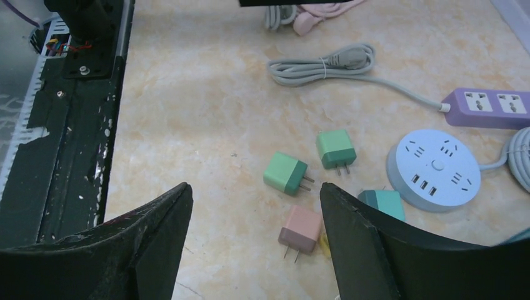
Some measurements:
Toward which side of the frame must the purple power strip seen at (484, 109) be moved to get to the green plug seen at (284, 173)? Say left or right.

left

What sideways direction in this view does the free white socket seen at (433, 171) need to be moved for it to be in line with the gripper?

left

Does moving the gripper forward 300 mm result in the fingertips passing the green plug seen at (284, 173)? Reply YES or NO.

YES

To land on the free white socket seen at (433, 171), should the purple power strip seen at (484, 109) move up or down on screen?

down

